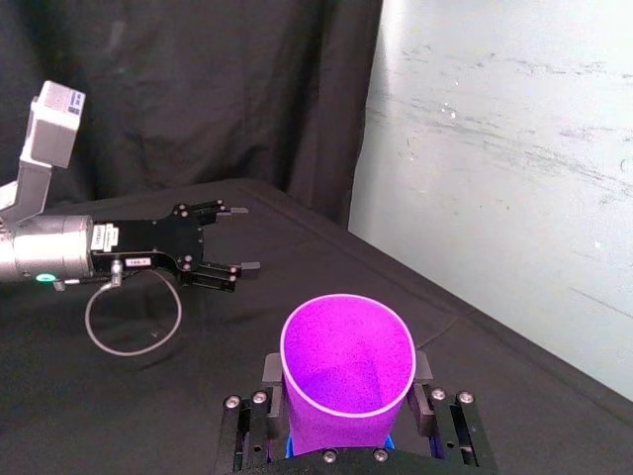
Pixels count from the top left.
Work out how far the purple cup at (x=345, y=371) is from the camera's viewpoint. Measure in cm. 19.6cm, roughly.
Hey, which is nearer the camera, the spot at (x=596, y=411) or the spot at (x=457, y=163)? The spot at (x=596, y=411) sits closer.
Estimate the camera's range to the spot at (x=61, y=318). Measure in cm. Its depth is about 43.8cm.
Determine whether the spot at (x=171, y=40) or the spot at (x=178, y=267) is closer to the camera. The spot at (x=178, y=267).
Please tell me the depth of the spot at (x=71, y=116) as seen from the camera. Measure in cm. Close to 24.8cm.
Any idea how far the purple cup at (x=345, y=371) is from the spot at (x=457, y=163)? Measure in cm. Roughly 67.8cm in a straight line.
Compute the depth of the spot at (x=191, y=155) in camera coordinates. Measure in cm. About 78.8cm.
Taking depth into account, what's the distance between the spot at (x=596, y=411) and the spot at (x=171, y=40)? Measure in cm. They're about 81.2cm apart.
